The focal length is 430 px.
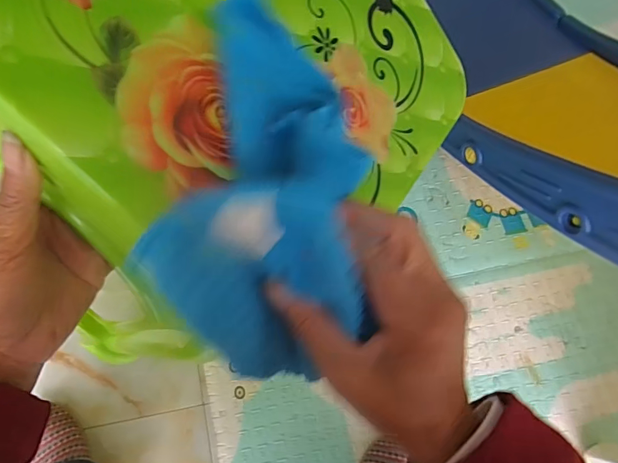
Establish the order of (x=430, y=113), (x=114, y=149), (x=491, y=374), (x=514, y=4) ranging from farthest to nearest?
1. (x=514, y=4)
2. (x=491, y=374)
3. (x=430, y=113)
4. (x=114, y=149)

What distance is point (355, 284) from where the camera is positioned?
7.70 inches

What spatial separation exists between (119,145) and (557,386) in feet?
2.44

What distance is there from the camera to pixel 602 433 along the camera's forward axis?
2.201 feet

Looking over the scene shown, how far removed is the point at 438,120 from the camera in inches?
12.88

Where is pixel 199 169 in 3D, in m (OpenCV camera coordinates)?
(-0.056, -0.031, 0.215)

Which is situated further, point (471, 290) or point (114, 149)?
point (471, 290)

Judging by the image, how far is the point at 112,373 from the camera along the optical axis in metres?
0.64

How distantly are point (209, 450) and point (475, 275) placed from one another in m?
0.51

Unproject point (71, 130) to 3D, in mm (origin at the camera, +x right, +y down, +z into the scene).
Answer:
(-103, -43, 180)

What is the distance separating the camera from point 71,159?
179mm

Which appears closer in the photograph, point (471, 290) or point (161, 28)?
point (161, 28)

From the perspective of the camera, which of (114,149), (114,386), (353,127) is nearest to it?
(114,149)

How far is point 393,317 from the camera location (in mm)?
197

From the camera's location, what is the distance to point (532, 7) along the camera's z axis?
964 mm

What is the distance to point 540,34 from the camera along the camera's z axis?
965 mm

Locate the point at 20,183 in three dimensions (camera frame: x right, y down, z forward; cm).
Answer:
(-13.7, -2.3, 19.4)

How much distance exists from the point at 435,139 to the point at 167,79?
0.642 ft

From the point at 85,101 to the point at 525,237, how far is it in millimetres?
764

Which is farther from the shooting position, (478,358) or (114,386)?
(478,358)

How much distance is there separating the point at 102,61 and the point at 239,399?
0.56 metres

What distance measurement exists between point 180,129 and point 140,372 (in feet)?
1.81

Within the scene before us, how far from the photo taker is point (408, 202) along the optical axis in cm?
79.3
